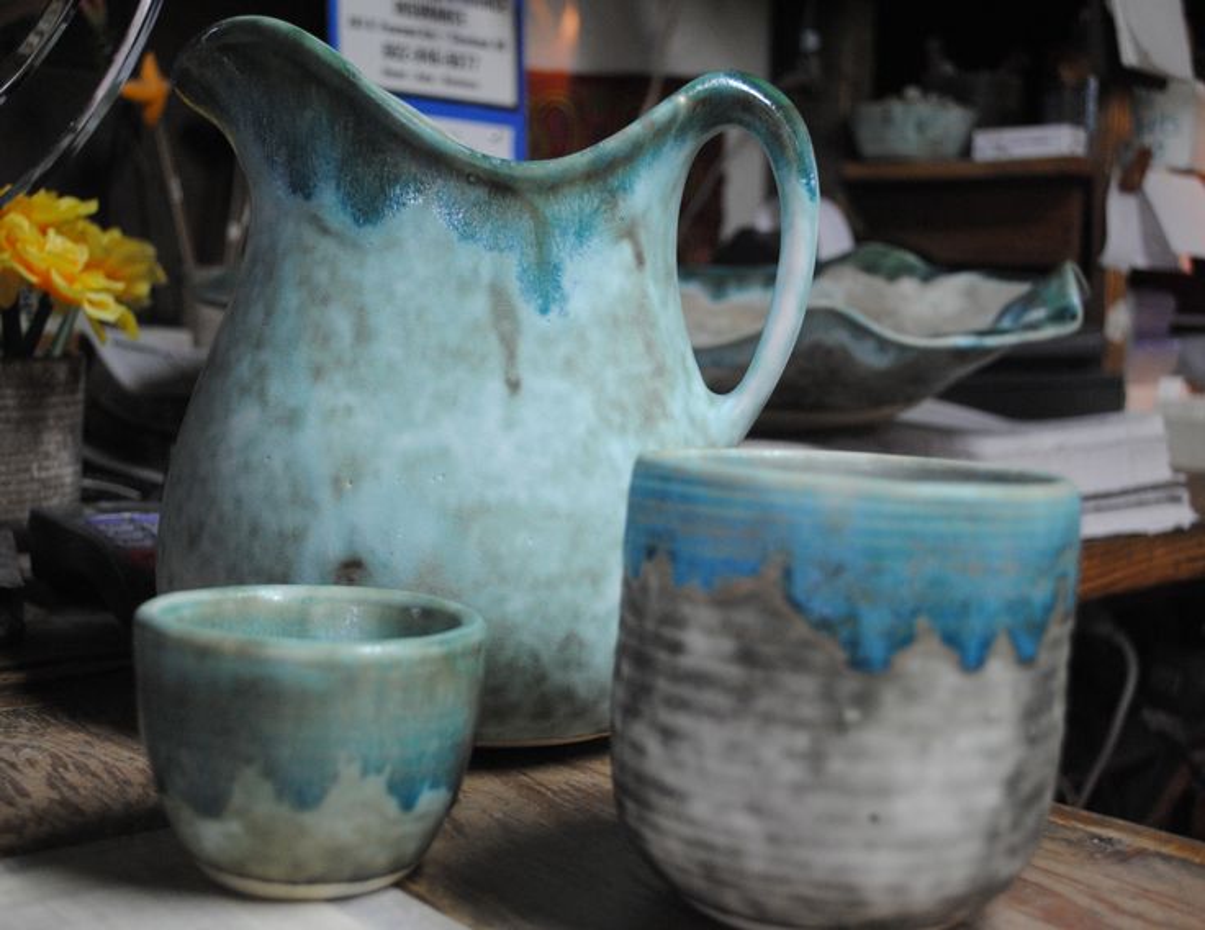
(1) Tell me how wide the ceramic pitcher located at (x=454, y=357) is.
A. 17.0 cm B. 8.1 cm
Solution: A. 17.0 cm
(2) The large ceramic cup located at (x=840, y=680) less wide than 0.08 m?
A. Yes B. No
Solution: B. No
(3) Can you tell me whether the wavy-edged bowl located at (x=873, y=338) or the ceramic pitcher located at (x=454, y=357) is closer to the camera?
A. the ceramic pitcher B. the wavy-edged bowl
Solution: A. the ceramic pitcher
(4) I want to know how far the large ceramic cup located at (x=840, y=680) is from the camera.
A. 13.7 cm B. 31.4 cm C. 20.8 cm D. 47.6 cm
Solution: D. 47.6 cm
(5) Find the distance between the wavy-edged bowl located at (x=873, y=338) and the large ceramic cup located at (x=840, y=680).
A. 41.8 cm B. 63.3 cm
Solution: A. 41.8 cm
